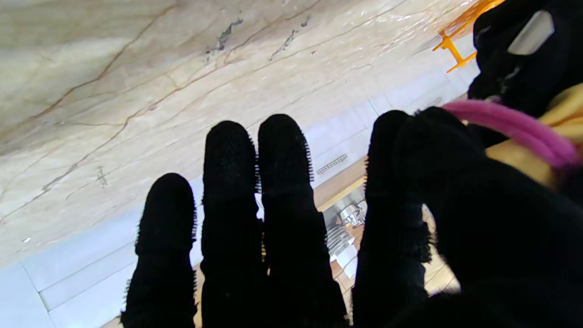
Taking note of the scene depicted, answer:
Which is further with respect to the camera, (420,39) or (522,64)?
(420,39)

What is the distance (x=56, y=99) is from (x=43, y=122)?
2.0cm

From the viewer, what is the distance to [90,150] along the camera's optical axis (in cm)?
19.5

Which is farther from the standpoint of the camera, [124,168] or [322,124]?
[322,124]

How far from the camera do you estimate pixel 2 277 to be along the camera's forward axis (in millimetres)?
360

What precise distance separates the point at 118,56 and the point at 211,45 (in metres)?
0.045

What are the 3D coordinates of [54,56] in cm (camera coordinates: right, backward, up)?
(-8.5, -11.1, 3.9)

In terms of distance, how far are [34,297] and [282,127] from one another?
1.424ft

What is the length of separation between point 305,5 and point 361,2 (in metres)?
0.053

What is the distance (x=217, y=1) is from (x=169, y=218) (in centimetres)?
9.0

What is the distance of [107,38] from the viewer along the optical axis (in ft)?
0.380

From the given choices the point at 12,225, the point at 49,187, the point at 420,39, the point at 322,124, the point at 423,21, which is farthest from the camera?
the point at 322,124

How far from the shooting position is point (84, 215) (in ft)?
1.086

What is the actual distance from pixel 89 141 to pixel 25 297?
0.315m

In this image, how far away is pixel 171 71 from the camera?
160mm

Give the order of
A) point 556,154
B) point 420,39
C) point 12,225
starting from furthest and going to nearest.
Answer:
point 420,39 → point 12,225 → point 556,154

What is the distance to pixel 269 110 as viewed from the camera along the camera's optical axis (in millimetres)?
332

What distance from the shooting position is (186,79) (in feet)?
0.578

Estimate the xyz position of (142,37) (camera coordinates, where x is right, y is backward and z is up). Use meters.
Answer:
(-0.060, -0.125, 0.051)

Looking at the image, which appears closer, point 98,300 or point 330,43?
point 330,43

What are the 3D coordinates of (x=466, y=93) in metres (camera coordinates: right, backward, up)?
(0.480, -0.832, 0.193)

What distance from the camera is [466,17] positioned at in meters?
0.403

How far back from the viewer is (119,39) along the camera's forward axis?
0.119 m
